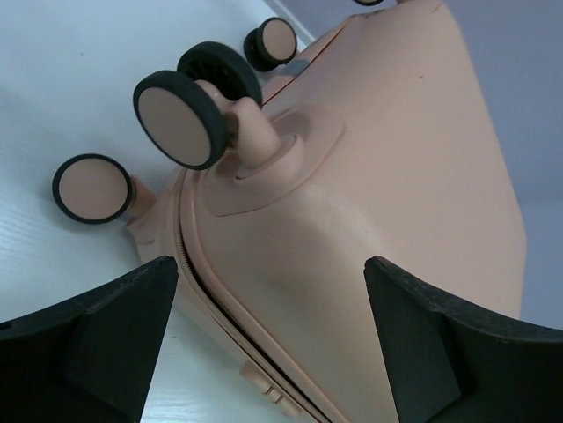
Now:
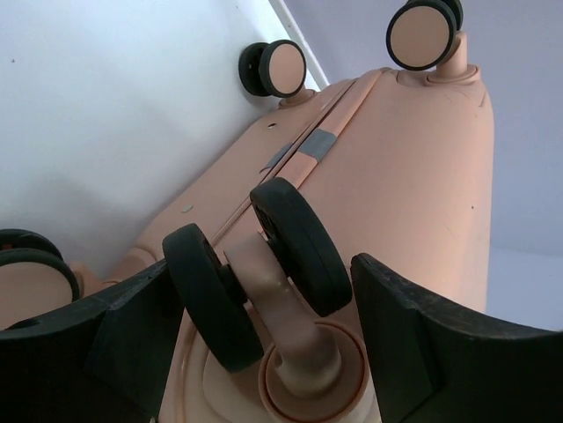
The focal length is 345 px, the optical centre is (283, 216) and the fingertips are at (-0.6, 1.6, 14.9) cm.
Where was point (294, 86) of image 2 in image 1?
[289, 52]
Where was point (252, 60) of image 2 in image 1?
[252, 41]
